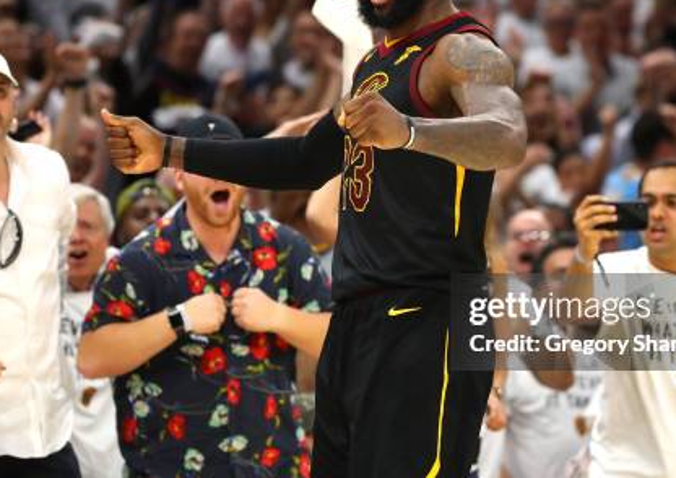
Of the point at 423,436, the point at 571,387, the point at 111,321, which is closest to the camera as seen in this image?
the point at 423,436

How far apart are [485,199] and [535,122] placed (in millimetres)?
12061

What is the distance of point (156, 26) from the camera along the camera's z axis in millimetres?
22293

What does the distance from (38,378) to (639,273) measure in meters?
2.38

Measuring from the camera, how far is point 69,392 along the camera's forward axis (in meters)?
12.0

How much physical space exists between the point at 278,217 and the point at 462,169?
19.2 ft

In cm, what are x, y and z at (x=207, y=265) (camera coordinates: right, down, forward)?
(-44, 9, 1220)

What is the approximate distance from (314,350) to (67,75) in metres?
3.73

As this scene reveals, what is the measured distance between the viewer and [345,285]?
9267 mm

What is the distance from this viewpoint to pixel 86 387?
1434 centimetres

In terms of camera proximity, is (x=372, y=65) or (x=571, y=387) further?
(x=571, y=387)

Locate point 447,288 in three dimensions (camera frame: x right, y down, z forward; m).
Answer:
(0.28, 0.12, 9.10)

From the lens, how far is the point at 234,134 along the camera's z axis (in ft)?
40.3

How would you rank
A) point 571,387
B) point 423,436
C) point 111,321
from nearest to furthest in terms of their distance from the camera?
point 423,436, point 111,321, point 571,387

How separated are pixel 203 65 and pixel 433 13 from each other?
1339 cm

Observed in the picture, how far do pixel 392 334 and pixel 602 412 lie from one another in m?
3.78

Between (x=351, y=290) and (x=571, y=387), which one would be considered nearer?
(x=351, y=290)

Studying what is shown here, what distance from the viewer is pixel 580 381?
52.1 feet

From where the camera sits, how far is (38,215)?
11.7m

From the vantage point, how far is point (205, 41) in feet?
72.7

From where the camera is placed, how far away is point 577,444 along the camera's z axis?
15518mm

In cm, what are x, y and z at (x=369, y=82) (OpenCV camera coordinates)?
(8, -40, 922)

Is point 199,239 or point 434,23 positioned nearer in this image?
point 434,23
